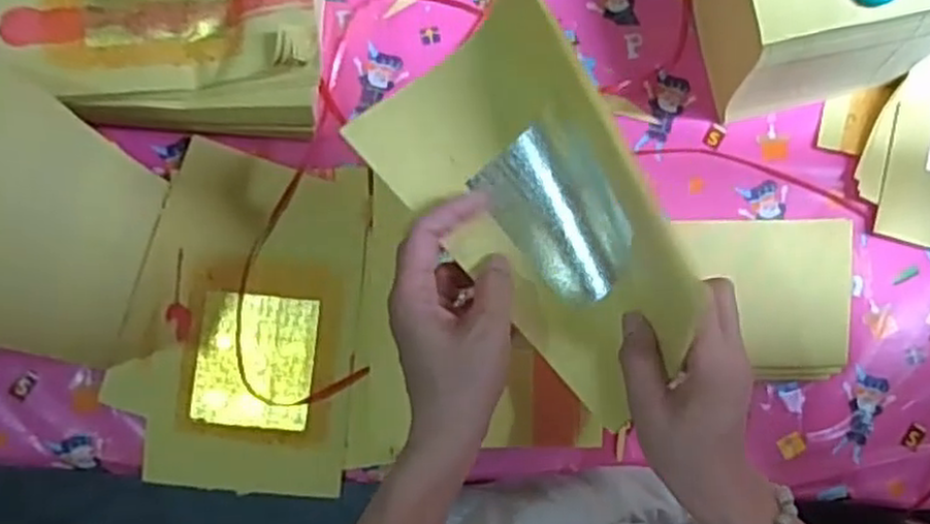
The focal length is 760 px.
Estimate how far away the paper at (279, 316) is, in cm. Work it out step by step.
Edge pixels: (232, 149), (232, 493)
True size ≈ 28.2 cm
Size in pixels = 493 − 149 = 344 px
Distance = focal length × true size / size in pixels = 760 × 28.2 / 344 = 62.3 cm
